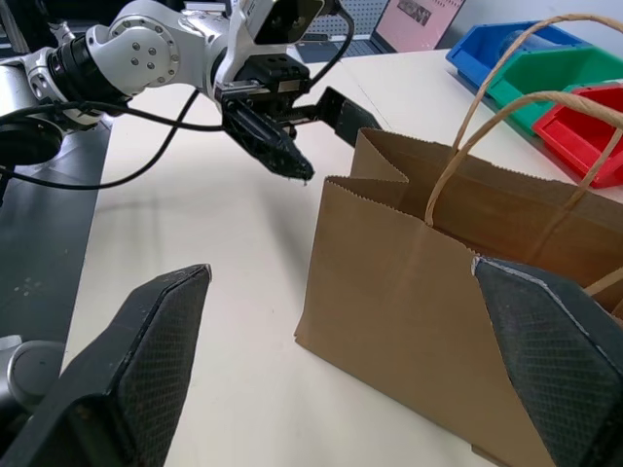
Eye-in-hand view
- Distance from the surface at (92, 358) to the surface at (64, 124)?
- Somewhere around 33.4 cm.
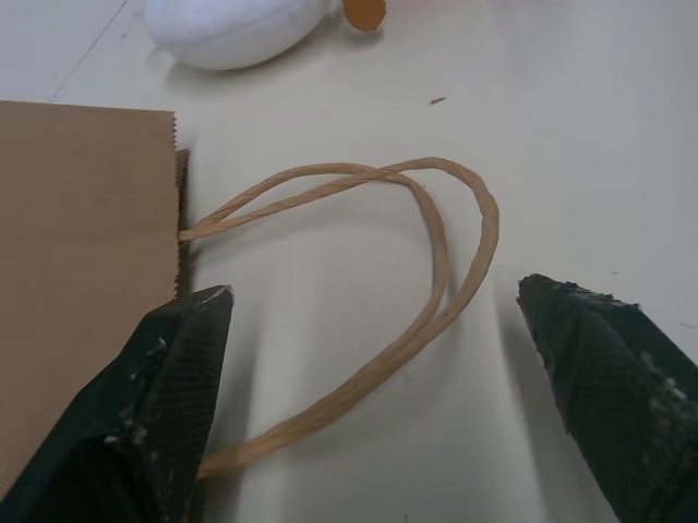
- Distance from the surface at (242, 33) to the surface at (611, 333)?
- Somewhere around 20.8 cm.
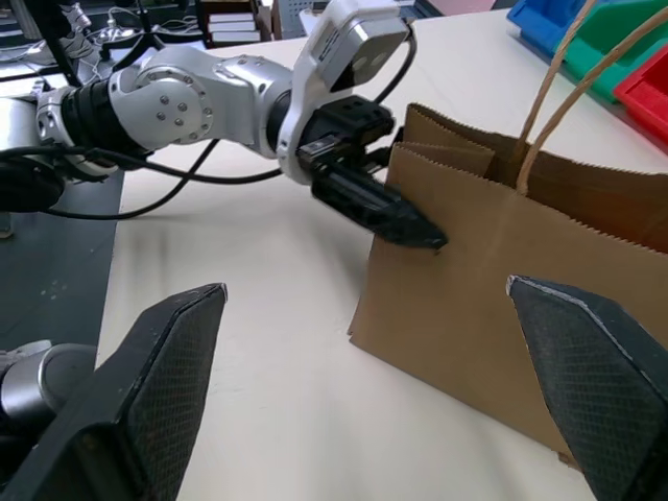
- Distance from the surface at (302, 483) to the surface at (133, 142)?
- Somewhere around 25.6 cm.
